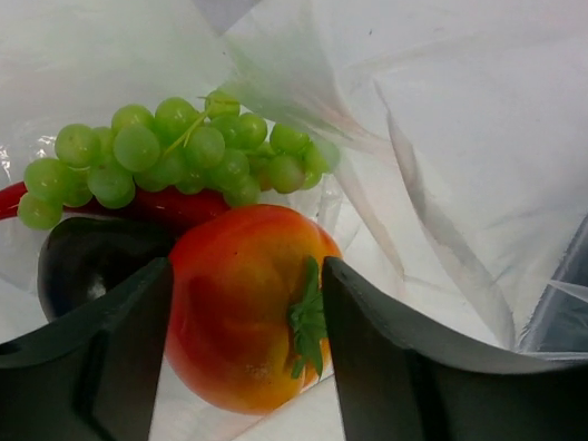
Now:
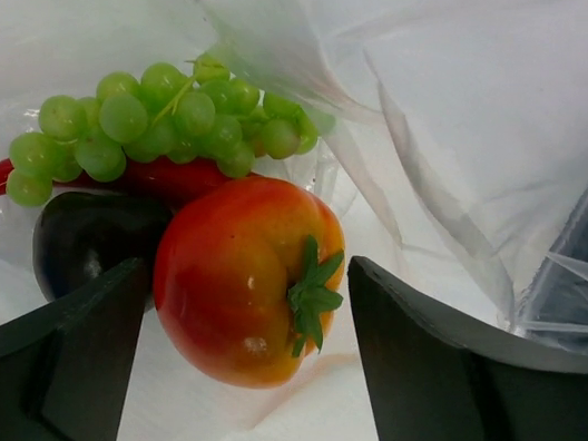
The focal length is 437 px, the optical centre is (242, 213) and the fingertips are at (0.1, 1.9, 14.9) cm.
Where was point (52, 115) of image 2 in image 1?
[69, 142]
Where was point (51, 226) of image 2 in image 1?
[57, 249]
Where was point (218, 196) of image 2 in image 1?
[223, 220]
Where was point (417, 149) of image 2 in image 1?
[422, 178]
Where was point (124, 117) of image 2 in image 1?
[137, 147]
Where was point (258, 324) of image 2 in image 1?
[260, 343]
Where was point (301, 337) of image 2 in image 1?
[300, 359]
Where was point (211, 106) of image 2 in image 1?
[221, 140]
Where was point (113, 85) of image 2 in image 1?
[128, 116]
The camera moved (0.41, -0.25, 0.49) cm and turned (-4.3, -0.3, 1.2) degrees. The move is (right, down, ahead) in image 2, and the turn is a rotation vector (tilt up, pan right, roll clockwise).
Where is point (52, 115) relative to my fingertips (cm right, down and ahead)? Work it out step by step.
Match in image 1: (69, 142)
Lens distortion: small
With the camera's turn undone = (69, 142) rotated by (4.3, 0.3, -1.2) degrees = (67, 112)
Parallax in x = 67 − 52 = 15 px
Pixels from centre = 67 − 242 = -175 px
Depth = (focal length × move right − pixels from centre × move ahead) ÷ parallax = (437 × 0.41 − (-175) × 0.49) ÷ 15 = (179.17 − (-85.75)) ÷ 15 = 264.92 ÷ 15 = 17.7 cm
Right of the camera = (x − centre x) × depth ÷ focal length = (52 − 242) × 17.7 ÷ 437 = -7.7 cm
Down from the camera = (y − centre y) × depth ÷ focal length = (115 − 213) × 17.7 ÷ 437 = -4.0 cm
Offset = (right, down, depth) − fingertips = (-7.7, -4.0, 17.7) − (0.1, 1.9, 14.9) = (-7.8, -5.9, 2.8) cm
Between the fingers? no
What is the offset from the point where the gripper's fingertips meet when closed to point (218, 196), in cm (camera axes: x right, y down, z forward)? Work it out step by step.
Match in image 1: (223, 220)
Lens distortion: small
With the camera's turn undone = (223, 220) rotated by (4.3, 0.3, -1.2) degrees = (225, 188)
Parallax in y = 188 − 196 = -8 px, too small to triangulate
Depth ≈ 15.5 cm
Right of the camera = (x − centre x) × depth ÷ focal length = (218 − 242) × 15.5 ÷ 437 = -0.9 cm
Down from the camera = (y − centre y) × depth ÷ focal length = (196 − 213) × 15.5 ÷ 437 = -0.6 cm
Offset = (right, down, depth) − fingertips = (-0.9, -0.6, 15.5) − (0.1, 1.9, 14.9) = (-1.0, -2.5, 0.6) cm
Between the fingers? no
